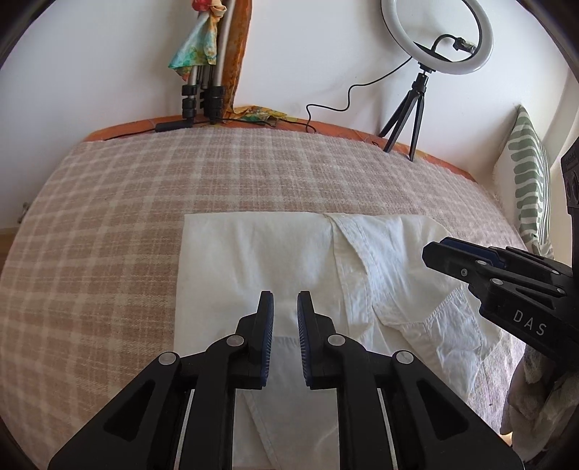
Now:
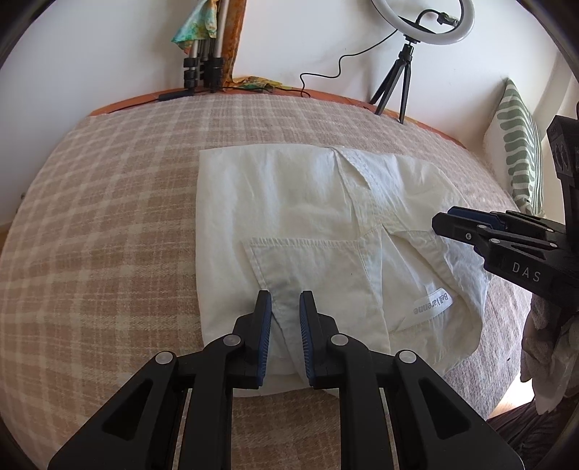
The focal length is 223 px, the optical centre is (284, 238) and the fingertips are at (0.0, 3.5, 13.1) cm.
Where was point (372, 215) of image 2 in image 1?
[365, 308]
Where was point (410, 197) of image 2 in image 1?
[413, 271]
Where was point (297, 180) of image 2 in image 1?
[284, 269]
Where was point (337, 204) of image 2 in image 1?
[326, 301]
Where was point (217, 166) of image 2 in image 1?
[200, 239]
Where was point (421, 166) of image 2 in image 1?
[429, 229]
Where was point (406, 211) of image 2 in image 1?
[405, 292]
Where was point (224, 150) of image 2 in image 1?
[209, 220]
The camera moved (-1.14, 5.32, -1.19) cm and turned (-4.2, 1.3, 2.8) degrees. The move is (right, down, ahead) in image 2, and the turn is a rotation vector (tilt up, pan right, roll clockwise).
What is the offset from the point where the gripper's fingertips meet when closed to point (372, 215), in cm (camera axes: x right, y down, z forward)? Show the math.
In image 1: (365, 308)
Lens distortion: too large to triangulate
Depth ≈ 16.1 cm
Right of the camera ≈ 6.8 cm
Down from the camera ≈ -1.8 cm
Offset = (right, down, depth) - fingertips = (6.8, -1.8, 16.1) - (0.0, 3.5, 13.1) = (6.8, -5.3, 3.0) cm
Would closing now pinch that exact spot? no
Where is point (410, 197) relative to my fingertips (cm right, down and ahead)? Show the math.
In image 1: (413, 271)
Lens distortion: too large to triangulate
Depth ≈ 18.6 cm
Right of the camera ≈ 12.1 cm
Down from the camera ≈ -4.0 cm
Offset = (right, down, depth) - fingertips = (12.1, -4.0, 18.6) - (0.0, 3.5, 13.1) = (12.1, -7.5, 5.5) cm
Would closing now pinch that exact spot? no
